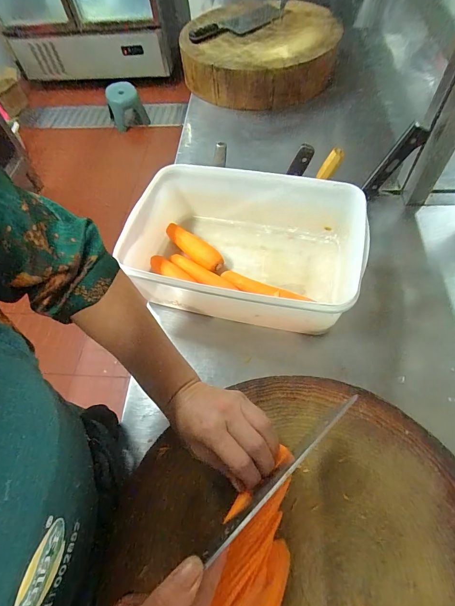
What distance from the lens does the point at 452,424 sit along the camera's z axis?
1.450 feet

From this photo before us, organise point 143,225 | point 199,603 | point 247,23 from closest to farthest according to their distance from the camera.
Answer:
point 199,603 < point 143,225 < point 247,23

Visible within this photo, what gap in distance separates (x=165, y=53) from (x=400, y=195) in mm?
2081

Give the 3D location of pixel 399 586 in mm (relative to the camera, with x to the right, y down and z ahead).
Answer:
(162, 268, 286)

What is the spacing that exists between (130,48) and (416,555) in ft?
9.61

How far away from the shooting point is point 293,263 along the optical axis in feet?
2.02

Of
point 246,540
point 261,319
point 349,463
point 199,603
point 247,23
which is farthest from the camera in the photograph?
point 247,23

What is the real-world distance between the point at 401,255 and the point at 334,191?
0.21 meters

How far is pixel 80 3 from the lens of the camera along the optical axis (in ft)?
6.61

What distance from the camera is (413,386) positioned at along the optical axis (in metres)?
0.48

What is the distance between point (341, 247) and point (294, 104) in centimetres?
56.6

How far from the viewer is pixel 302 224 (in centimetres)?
63.3

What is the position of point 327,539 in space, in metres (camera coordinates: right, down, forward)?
(0.102, 0.240, 0.311)

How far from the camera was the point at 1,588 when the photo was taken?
16.4 cm

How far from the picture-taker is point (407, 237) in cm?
66.0

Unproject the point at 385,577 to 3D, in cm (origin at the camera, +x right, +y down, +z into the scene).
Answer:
(15.1, 26.3, 29.0)

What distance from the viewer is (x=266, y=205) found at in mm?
623

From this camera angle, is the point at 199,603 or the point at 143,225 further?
the point at 143,225

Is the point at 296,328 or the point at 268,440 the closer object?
the point at 268,440

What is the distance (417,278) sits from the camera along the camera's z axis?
60.3cm

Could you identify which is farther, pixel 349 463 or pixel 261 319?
pixel 261 319

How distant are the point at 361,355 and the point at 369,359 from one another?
13 mm

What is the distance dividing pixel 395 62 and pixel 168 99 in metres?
1.78
